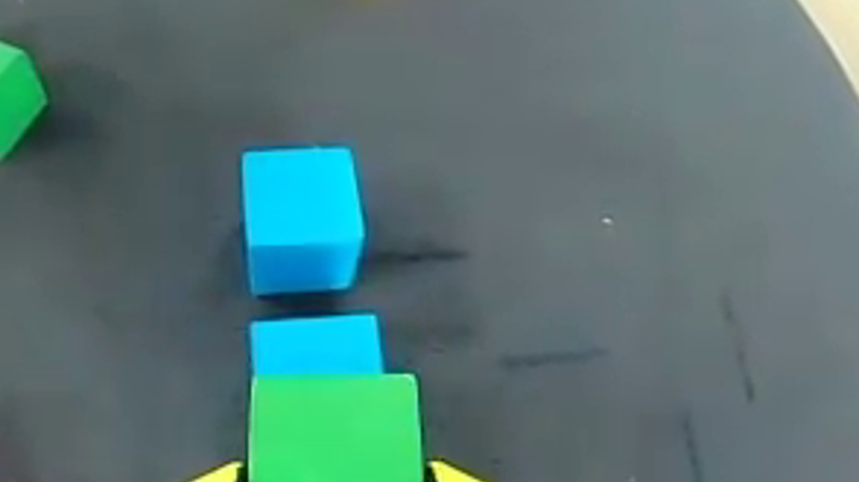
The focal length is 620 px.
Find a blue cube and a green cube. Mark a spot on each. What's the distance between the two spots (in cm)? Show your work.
Blue cube: pixel (302, 217), depth: about 15.9 cm
Green cube: pixel (334, 442), depth: about 10.3 cm
Gap across the image: about 4.3 cm
Depth gap = 15.9 - 10.3 = 5.6 cm
Straight-line distance = sqrt(gap across the image^2 + depth gap^2) = sqrt(4.3^2 + 5.6^2) = 7.1 cm
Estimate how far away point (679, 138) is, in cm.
23.0
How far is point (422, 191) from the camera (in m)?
0.203
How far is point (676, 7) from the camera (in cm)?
27.8
